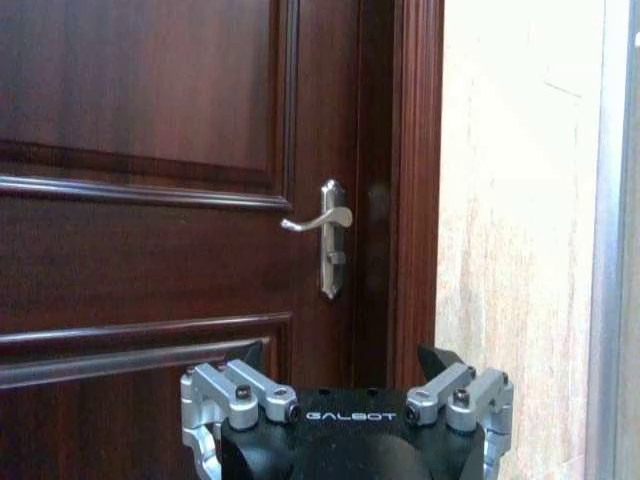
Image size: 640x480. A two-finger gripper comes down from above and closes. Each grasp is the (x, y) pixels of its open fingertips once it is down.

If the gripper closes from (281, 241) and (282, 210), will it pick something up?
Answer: No

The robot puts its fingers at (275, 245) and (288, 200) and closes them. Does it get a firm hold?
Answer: No

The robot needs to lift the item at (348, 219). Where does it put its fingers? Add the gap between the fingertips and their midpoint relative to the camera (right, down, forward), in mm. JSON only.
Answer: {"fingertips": [[310, 207], [311, 236]], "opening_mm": 34, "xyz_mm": [-23, -25, 508]}

